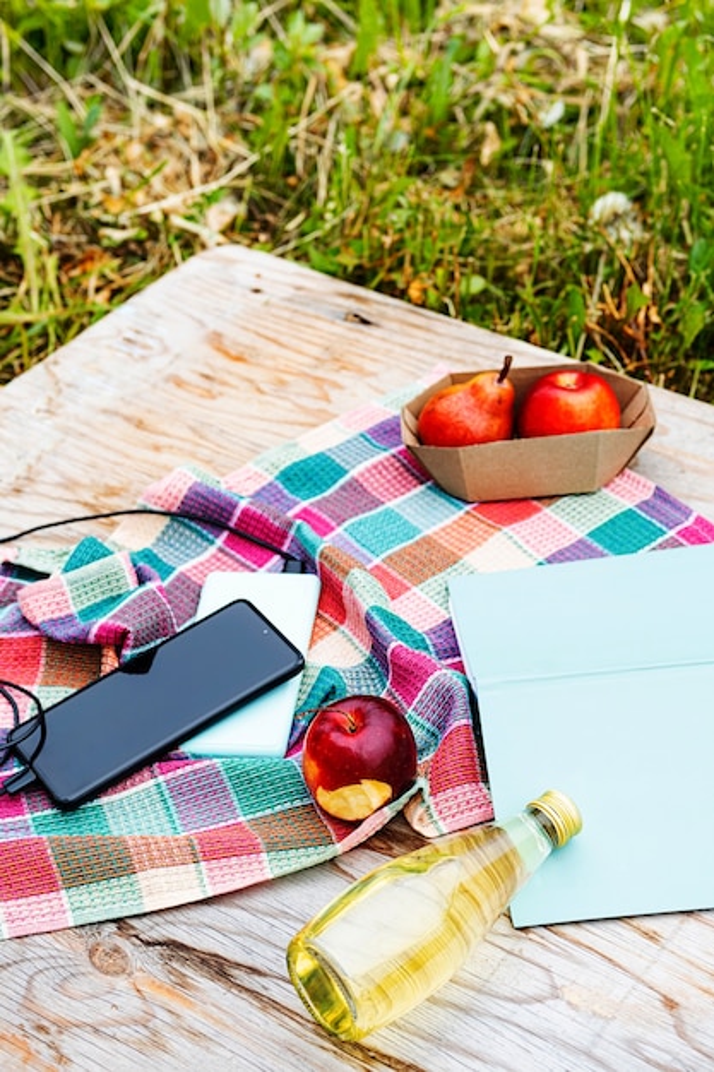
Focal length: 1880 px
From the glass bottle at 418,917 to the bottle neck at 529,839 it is 86 millimeters.
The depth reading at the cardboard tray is 1171 millimeters.
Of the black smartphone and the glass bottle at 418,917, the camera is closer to the glass bottle.
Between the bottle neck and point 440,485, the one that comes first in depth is the bottle neck.
